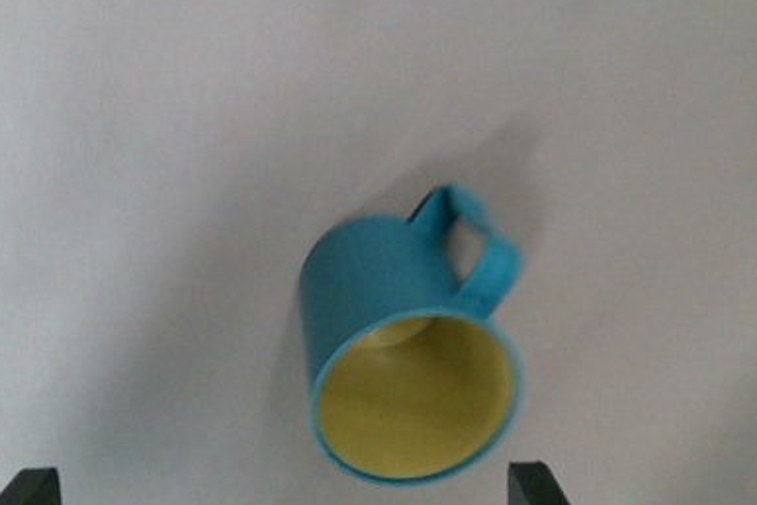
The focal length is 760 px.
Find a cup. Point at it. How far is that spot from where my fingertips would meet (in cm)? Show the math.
Where the fingertips would meet: pixel (287, 472), depth ≈ 16.4 cm
Cup: pixel (405, 351), depth ≈ 35.0 cm
Forward = object depth - fingertip depth = 35.0 - 16.4 = 18.6 cm
Right of the fingertips ≈ 4.3 cm
Down from the fingertips ≈ 1.2 cm
Total distance = √(forward² + right² + down²) = √(18.6² + 4.3² + 1.2²) = 19.1 cm
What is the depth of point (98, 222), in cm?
34.6
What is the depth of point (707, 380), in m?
0.416
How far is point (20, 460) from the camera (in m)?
0.389
